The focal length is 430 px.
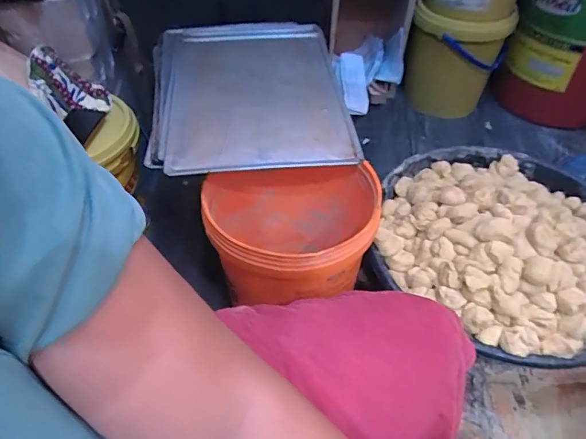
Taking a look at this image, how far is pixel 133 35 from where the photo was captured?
3.515 ft

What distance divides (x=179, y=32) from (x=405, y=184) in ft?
2.16

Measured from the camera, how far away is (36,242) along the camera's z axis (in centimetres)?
19.3

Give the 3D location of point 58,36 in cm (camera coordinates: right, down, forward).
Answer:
(-48.5, -37.9, 89.6)

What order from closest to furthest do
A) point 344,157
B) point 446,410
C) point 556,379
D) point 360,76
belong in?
point 446,410 < point 344,157 < point 556,379 < point 360,76

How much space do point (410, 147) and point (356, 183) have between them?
56.4 cm

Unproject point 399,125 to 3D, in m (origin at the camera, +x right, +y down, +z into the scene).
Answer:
(0.343, -0.303, 1.398)

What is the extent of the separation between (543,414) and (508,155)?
572 millimetres

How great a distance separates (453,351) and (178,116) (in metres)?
0.64

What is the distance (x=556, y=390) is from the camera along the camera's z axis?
83.5 cm

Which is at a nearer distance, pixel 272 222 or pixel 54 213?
pixel 54 213

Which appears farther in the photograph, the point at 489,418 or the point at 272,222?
the point at 272,222

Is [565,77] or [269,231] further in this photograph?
[565,77]

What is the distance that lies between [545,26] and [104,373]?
139.4 centimetres

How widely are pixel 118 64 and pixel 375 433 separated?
1.02 meters

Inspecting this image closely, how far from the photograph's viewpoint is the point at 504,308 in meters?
0.74

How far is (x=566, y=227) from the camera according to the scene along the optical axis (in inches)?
30.61

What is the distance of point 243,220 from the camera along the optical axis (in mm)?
1000

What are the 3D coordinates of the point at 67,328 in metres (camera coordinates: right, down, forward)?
(-0.107, 0.052, 0.205)

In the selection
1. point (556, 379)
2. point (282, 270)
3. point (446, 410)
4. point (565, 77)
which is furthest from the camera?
point (565, 77)

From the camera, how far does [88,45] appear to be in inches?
37.26

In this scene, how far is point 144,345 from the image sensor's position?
0.22 meters

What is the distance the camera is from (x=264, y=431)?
25.6 centimetres
